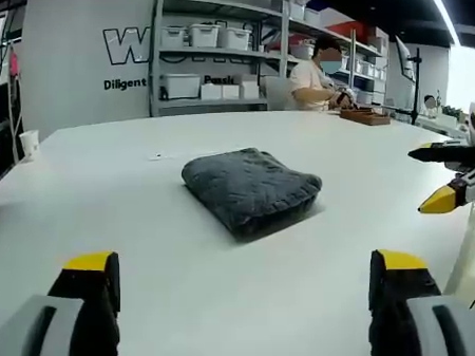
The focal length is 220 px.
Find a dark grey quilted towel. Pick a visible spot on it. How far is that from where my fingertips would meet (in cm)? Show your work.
Where the fingertips would meet: at (238, 244), depth ≈ 12.4 cm
Dark grey quilted towel: at (246, 187), depth ≈ 32.5 cm
Forward = object depth - fingertip depth = 32.5 - 12.4 = 20.1 cm
Right of the fingertips ≈ 0.7 cm
Down from the fingertips ≈ -0.8 cm
Total distance = √(forward² + right² + down²) = √(20.1² + 0.7² + (-0.8)²) = 20.1 cm
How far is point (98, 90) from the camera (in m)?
2.083
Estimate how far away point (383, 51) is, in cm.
369.1
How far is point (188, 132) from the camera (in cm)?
79.7
